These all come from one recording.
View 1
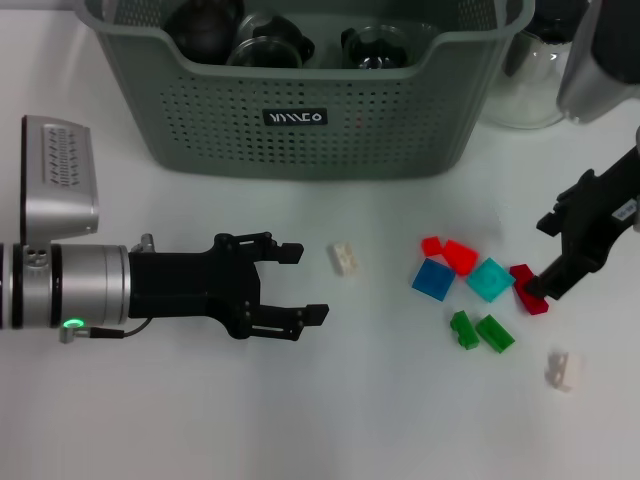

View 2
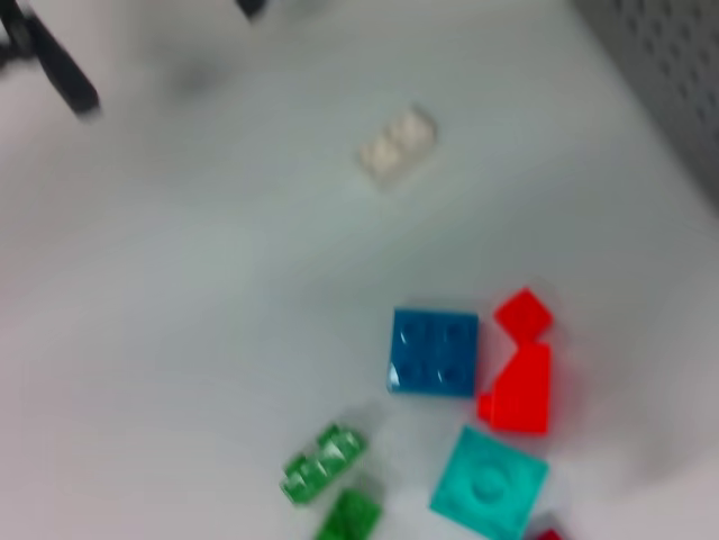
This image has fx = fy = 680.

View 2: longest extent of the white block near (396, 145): 4 cm
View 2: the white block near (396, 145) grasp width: 2 cm
